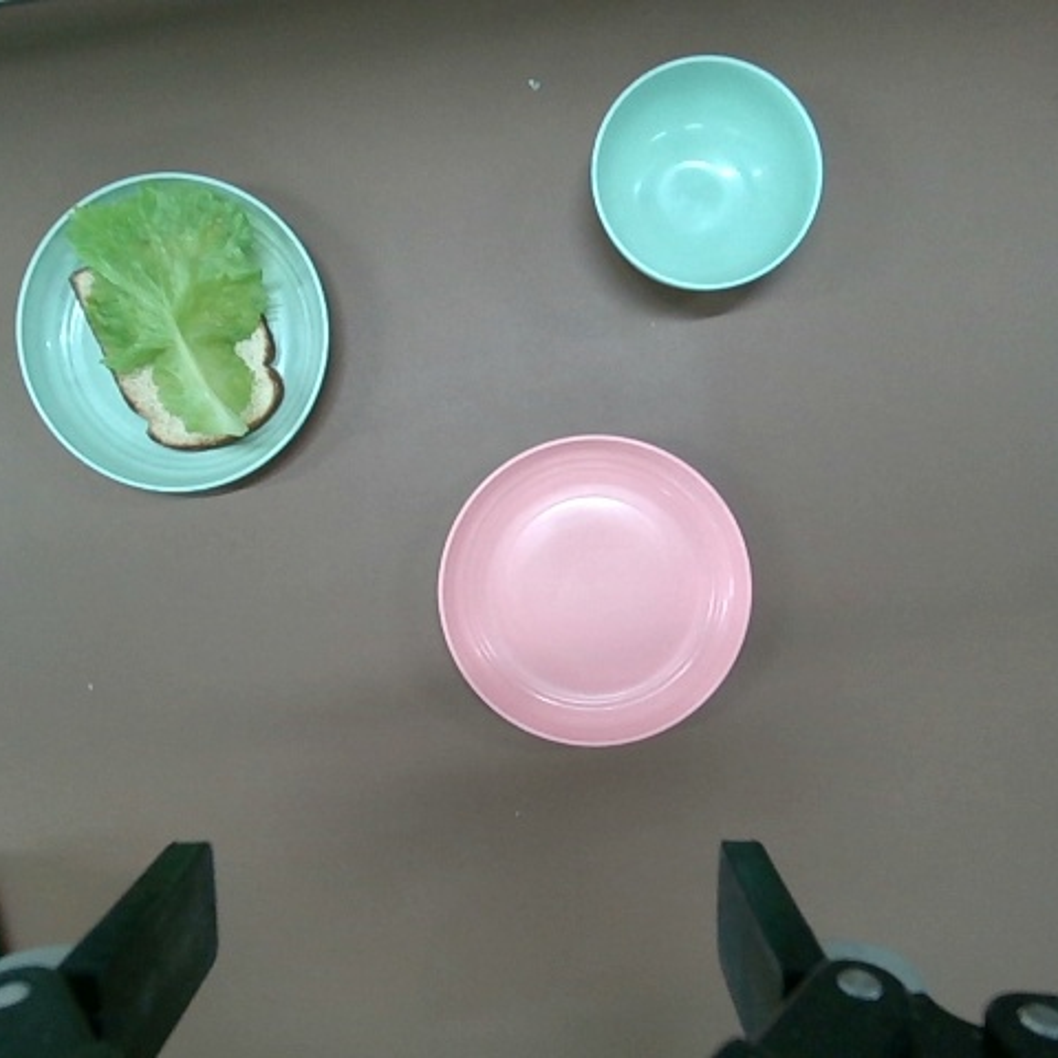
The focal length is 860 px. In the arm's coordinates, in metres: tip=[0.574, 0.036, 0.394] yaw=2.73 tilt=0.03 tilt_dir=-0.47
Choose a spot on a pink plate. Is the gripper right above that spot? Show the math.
Pink plate: at (596, 567)
Going straight down, the gripper lands at: (525, 581)
Error right in the picture ≈ 0.046 m
Error up in the picture ≈ 0.008 m
Picture right, in the arm's axes = (cos(yaw), sin(yaw)) = (cos(2.73), sin(2.73)) = (-0.916, 0.400)
Picture up, in the arm's axes = (-sin(yaw), cos(yaw)) = (-0.400, -0.916)
Move = error right · picture right + error up · picture up = 0.046 · (-0.916, 0.400) + 0.008 · (-0.400, -0.916) = (-0.045, 0.011) m
New position = tip + move = (0.574, 0.036) + (-0.045, 0.011) = (0.529, 0.047) m
Length of the move = √((-0.045)² + 0.011²) = 0.046 m
Lined up (within 0.02 m)? 0.046 ≥ 0.02, so no
